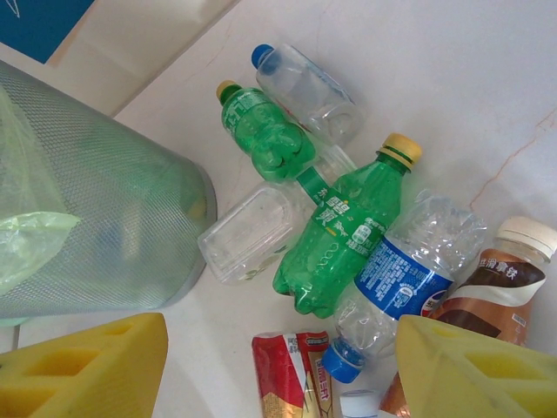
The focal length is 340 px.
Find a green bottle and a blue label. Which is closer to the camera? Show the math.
Green bottle: at (360, 206), depth ≈ 25.6 cm
Blue label: at (393, 280), depth ≈ 22.9 cm
Compare the depths: 22.9 < 25.6
Closer: blue label
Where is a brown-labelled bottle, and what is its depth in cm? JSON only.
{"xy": [490, 305], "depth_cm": 20.4}
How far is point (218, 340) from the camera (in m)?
0.38
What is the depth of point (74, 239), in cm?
27.6
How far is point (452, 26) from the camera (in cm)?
30.6
